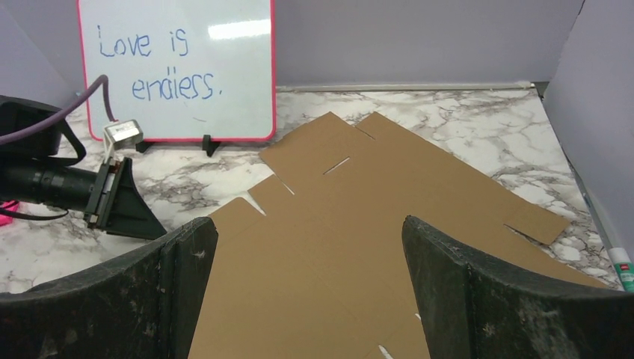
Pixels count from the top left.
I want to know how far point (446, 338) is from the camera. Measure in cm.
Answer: 9.8 cm
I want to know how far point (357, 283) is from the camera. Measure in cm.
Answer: 42.3 cm
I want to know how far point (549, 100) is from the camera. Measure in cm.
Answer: 64.8 cm
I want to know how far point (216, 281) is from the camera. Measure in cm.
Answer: 45.1 cm
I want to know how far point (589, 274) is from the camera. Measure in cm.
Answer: 39.2 cm
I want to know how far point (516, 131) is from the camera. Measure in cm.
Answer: 56.6 cm
